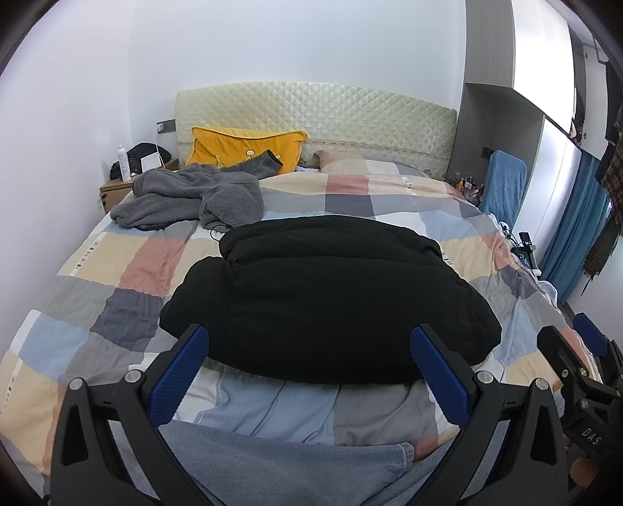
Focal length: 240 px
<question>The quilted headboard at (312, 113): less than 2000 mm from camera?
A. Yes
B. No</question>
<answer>A.</answer>
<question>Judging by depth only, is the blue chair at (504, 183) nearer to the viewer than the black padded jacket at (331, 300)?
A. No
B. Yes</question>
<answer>A.</answer>
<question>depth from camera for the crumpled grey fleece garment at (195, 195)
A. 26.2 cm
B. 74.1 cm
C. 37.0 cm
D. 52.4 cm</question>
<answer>B.</answer>
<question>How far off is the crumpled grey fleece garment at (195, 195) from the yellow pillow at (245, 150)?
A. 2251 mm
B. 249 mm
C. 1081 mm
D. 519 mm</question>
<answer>D.</answer>
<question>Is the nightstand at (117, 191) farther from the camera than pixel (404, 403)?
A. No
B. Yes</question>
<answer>B.</answer>
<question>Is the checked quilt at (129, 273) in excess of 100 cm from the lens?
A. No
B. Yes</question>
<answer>A.</answer>
